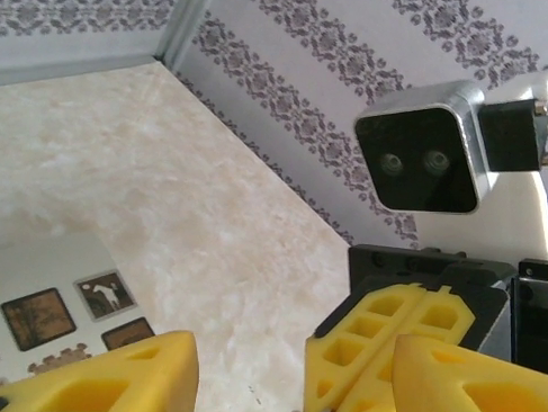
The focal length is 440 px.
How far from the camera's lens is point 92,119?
1.977ft

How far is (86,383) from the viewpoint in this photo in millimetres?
74

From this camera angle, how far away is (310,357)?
0.14 m

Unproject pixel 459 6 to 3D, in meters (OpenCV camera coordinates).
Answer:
(0.251, -0.270, 0.578)

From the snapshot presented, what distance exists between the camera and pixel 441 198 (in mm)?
158

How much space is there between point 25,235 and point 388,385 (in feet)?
1.41

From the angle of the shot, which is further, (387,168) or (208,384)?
(208,384)

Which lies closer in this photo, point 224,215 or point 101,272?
point 101,272

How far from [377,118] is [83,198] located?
0.44m

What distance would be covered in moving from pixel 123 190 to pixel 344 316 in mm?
453

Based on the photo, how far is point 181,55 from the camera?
830 mm

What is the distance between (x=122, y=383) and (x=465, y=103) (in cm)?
12.5

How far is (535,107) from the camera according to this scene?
0.13 m

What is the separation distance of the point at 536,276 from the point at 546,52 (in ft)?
1.71

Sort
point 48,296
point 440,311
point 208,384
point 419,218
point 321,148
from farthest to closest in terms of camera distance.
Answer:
point 321,148, point 208,384, point 48,296, point 419,218, point 440,311

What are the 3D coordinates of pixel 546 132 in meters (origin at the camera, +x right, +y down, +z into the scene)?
(0.091, -0.025, 0.142)

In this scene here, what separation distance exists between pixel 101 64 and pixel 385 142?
0.66 meters

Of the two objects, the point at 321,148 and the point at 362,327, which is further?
the point at 321,148

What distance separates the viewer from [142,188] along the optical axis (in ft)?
1.87

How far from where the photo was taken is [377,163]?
0.548 feet

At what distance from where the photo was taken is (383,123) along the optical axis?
0.513 ft

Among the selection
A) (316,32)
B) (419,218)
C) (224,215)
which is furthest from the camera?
(316,32)

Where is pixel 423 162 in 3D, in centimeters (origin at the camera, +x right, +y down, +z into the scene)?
(5.3, -1.5, 15.5)
